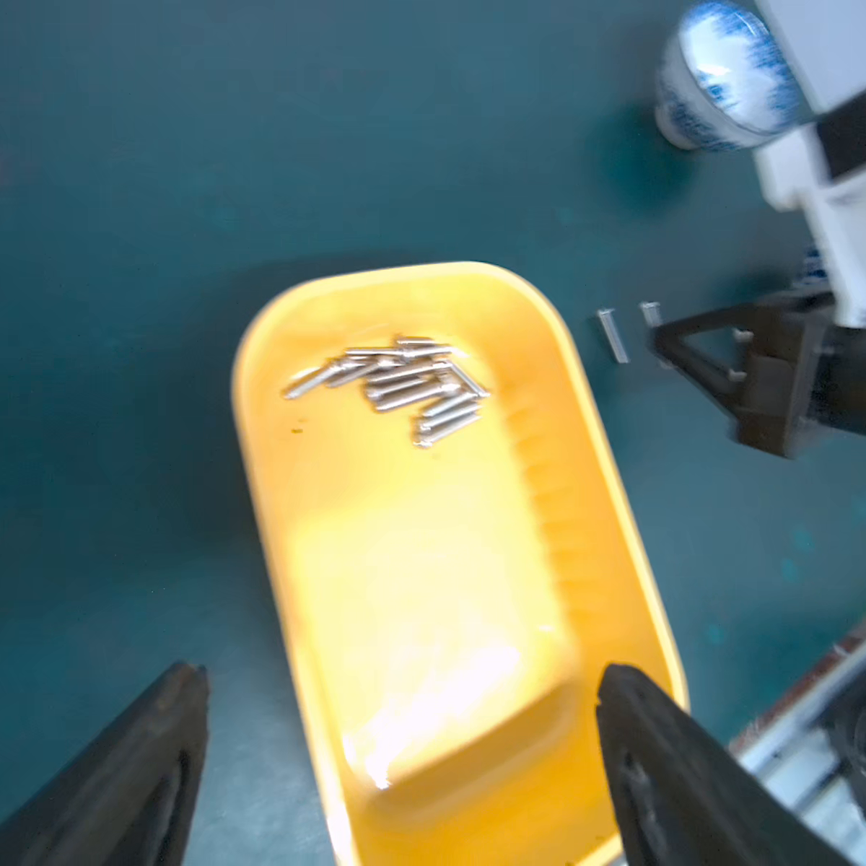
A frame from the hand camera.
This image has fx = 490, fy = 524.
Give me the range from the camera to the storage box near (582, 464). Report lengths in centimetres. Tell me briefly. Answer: Approximately 24.5 cm.
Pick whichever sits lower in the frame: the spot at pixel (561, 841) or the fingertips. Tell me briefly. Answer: In the frame, the spot at pixel (561, 841) appears lower than the fingertips.
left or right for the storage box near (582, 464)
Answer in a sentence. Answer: The answer is right.
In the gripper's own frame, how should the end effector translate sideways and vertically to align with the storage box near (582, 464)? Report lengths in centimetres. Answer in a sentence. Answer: You'd move 8.9 cm to the right and 4.1 cm down.
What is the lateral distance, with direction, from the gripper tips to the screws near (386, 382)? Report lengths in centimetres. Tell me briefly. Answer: Something like 1.1 cm to the left.
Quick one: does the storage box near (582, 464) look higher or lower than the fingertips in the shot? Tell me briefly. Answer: The storage box near (582, 464) is higher in the shot.
